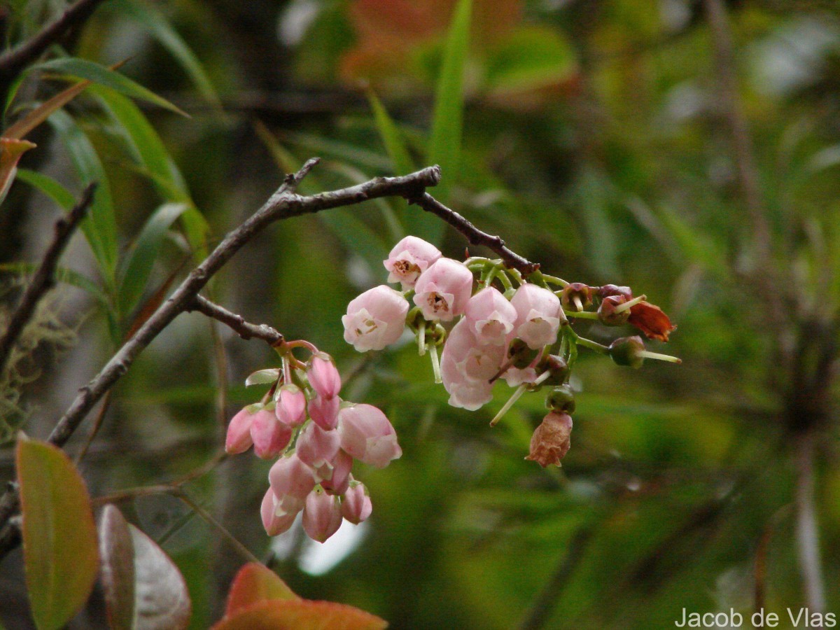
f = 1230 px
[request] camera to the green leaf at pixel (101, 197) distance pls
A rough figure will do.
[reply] 22 centimeters.
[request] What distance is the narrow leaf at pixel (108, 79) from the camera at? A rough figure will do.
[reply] 20 centimeters.
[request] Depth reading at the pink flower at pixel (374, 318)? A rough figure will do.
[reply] 17 centimeters.
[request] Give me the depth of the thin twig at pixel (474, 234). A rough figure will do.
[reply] 16 centimeters.
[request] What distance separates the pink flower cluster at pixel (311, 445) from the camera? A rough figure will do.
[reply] 16 centimeters.
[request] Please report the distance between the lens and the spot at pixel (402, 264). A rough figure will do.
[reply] 17 centimeters.
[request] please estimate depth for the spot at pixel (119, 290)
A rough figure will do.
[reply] 21 centimeters.
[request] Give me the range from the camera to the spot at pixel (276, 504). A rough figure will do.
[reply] 17 centimeters.
